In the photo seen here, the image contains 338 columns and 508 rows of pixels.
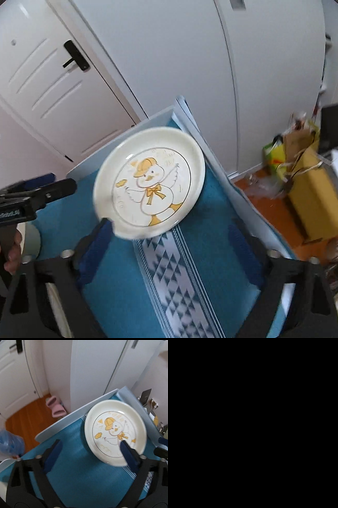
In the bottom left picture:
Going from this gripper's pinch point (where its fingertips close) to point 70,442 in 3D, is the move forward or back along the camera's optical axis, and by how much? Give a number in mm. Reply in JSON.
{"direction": "forward", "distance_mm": 33}

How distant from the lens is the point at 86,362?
22.7cm

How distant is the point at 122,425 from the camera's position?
6.96 inches

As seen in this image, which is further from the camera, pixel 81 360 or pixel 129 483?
pixel 81 360

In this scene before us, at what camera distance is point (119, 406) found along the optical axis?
0.604 ft

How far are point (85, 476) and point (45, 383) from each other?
3.706ft

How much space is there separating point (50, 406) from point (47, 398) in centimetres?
65.5

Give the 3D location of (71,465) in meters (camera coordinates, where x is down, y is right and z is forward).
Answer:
(0.083, -0.025, 0.141)

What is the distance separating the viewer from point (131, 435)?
0.561ft

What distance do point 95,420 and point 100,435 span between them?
3.5 cm

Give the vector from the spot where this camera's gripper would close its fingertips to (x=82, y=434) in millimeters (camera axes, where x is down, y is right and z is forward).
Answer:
(-6, -15, 42)

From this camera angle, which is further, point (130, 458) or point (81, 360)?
point (81, 360)

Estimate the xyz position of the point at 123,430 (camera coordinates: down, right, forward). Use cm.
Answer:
(1.7, 9.3, 17.2)

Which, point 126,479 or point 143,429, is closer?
point 126,479

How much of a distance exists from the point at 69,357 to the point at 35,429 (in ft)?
3.048

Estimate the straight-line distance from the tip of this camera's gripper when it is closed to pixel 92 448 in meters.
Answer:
0.018

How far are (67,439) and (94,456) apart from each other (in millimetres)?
69

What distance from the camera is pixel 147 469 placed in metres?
0.043

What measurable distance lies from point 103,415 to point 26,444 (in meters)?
0.998

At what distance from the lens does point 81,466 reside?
142mm

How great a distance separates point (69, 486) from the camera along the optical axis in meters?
0.120

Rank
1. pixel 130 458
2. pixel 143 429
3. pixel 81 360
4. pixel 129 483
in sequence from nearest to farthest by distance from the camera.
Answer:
pixel 130 458, pixel 129 483, pixel 143 429, pixel 81 360

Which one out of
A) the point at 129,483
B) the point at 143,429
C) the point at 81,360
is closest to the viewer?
the point at 129,483

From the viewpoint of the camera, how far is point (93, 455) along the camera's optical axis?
155 mm

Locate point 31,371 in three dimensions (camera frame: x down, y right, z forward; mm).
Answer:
(-581, -617, 605)

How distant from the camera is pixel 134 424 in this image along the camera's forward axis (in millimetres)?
178

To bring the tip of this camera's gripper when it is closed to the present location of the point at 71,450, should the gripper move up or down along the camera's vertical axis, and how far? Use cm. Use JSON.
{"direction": "down", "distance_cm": 2.5}
